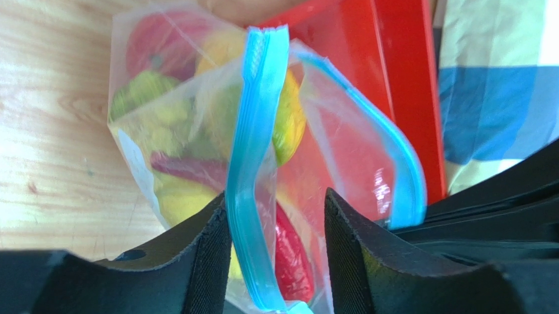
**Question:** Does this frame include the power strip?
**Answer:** no

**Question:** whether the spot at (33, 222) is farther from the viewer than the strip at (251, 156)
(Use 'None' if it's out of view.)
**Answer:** yes

